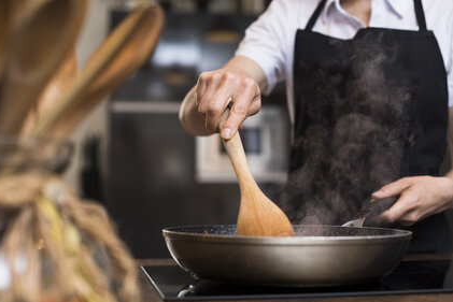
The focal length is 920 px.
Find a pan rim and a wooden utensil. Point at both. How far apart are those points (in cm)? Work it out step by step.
Pan rim: at (287, 240), depth ≈ 100.7 cm
Wooden utensil: at (105, 70), depth ≈ 75.7 cm
Gap across the image ≈ 23.1 cm
Depth gap = 100.7 - 75.7 = 25.0 cm
Total distance = √(gap across the image² + depth gap²) = √(23.1² + 25.0²) = 34.0 cm
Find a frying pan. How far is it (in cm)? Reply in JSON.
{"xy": [287, 255], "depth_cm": 101.2}
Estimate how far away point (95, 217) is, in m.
0.748
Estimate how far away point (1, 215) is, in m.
0.721
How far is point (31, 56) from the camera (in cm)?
73.0
